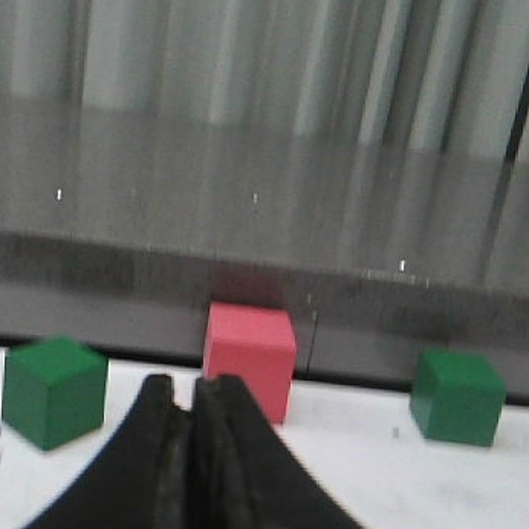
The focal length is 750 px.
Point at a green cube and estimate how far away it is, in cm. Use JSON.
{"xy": [52, 376], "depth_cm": 45.6}
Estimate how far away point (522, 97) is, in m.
1.190
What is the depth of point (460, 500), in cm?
47.4
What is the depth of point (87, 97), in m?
1.176
